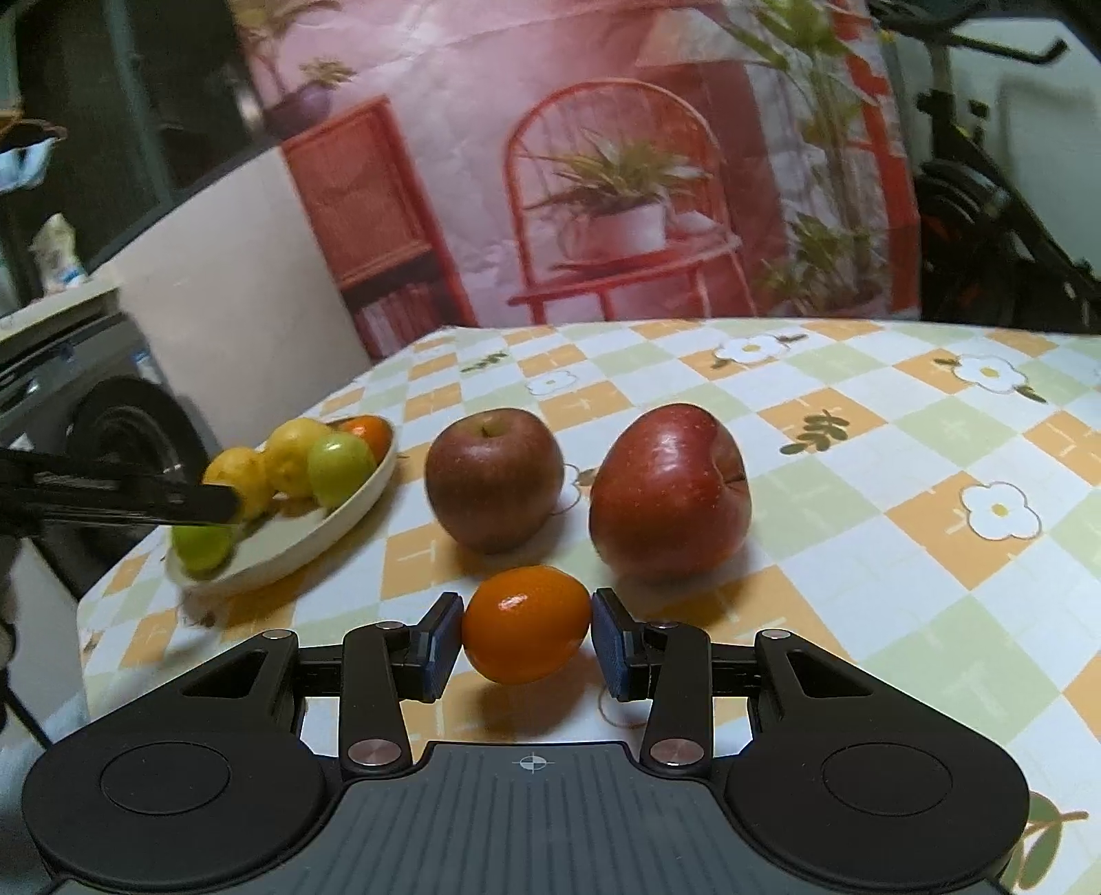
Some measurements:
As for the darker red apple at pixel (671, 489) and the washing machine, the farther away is the washing machine.
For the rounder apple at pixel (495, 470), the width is 6.2cm.
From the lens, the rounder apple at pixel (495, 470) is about 21.3cm away.
